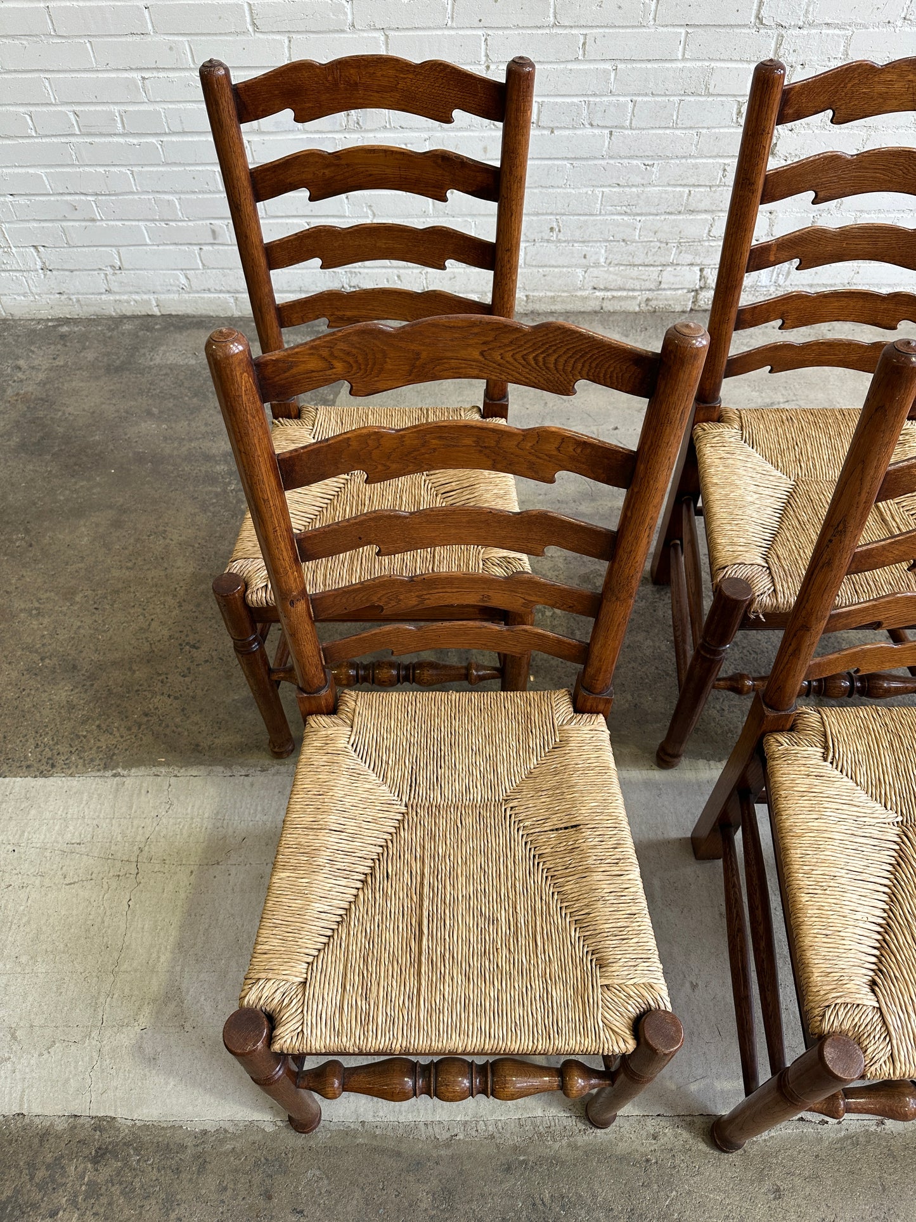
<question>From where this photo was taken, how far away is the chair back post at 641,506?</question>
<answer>111.4 cm</answer>
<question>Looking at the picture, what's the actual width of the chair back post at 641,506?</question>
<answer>4.1 cm</answer>
